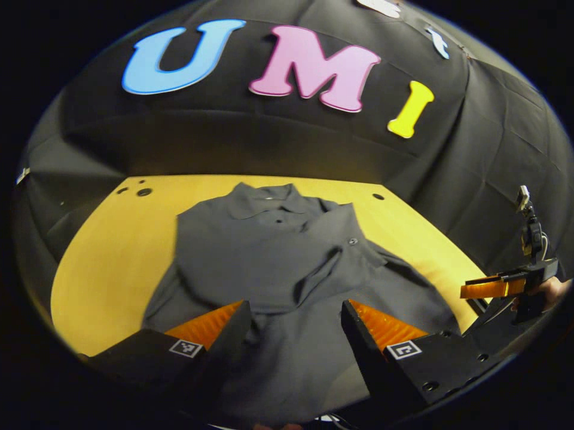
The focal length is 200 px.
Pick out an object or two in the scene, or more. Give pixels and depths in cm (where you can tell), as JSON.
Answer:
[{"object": "sleeve", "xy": [334, 245]}, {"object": "dark grey collared shirt", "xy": [274, 251], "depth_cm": 33.9}, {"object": "yellow wooden table", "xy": [113, 257]}]

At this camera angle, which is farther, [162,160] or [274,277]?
[162,160]

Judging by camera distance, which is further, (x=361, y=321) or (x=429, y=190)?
(x=429, y=190)

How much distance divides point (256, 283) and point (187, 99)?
0.54 metres

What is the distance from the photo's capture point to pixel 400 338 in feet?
0.22

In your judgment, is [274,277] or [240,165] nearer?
[274,277]

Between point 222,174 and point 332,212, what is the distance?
1.292 feet

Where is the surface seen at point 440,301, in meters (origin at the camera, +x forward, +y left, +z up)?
(0.254, -0.310, -0.198)

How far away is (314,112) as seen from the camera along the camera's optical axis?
497 millimetres

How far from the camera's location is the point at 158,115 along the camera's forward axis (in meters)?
0.38

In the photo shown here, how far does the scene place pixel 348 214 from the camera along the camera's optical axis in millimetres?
474

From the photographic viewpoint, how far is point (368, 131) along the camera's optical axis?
1.894 ft

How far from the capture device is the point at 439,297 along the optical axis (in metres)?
0.26

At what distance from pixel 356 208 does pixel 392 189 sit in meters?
0.39

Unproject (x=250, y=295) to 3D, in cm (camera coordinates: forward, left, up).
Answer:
(23.9, 5.1, -12.5)

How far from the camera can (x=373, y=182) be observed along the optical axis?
2.589 ft

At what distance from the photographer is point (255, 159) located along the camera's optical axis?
59.3 centimetres

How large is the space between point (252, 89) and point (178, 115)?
0.22 meters
